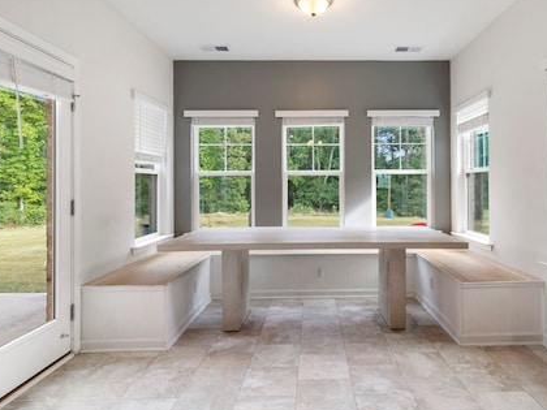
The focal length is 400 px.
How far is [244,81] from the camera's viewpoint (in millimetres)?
4747

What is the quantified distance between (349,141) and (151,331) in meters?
2.92

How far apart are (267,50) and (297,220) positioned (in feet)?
6.57

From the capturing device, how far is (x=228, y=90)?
4.78 meters

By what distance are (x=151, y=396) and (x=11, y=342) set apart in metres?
0.87

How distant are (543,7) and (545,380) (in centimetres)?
258

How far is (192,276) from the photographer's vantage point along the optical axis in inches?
156

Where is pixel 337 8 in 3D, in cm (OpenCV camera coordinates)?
(55, -166, 326)

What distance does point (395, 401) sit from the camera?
228 centimetres

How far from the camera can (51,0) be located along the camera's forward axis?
271 centimetres

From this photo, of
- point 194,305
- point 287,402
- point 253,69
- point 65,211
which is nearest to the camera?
point 287,402

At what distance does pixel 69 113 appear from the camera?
2.95 m

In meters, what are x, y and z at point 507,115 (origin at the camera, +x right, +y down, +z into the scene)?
(2.05, -0.79, 3.27)

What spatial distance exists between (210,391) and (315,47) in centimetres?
340

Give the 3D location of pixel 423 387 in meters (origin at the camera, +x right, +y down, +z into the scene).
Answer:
(0.93, 1.12, 2.42)

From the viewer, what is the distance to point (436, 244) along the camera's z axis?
9.76 feet

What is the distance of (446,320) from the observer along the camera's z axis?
11.1 feet

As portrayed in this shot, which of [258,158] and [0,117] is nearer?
[0,117]

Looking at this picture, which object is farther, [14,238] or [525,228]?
[525,228]

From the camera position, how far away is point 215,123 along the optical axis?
4.81 meters

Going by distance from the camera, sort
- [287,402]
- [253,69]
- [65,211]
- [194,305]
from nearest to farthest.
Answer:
[287,402] → [65,211] → [194,305] → [253,69]

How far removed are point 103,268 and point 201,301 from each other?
114 cm
